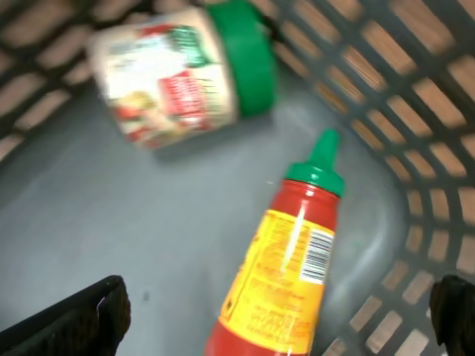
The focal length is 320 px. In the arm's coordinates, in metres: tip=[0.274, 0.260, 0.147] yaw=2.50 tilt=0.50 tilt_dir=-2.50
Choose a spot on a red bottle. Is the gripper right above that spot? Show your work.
Red bottle: pixel (282, 272)
Going straight down, the gripper lands at: (258, 241)
Offset right in the image ≈ 0.013 m
Offset up in the image ≈ -0.015 m
Image right, in the arm's axes = (cos(yaw), sin(yaw)) = (cos(2.50), sin(2.50)) = (-0.801, 0.598)
Image up, in the arm's axes = (-sin(yaw), cos(yaw)) = (-0.598, -0.801)
Move = offset right × image right + offset up × image up = 0.013 × (-0.801, 0.598) + (-0.015) × (-0.598, -0.801) = (-0.001, 0.020) m
Goal = tip + move = (0.274, 0.260) + (-0.001, 0.020) = (0.273, 0.280) m
Length of the move = √((-0.001)² + 0.020²) = 0.02002 m
Lined up (within 0.02 m)? 0.02002 ≥ 0.02, so no
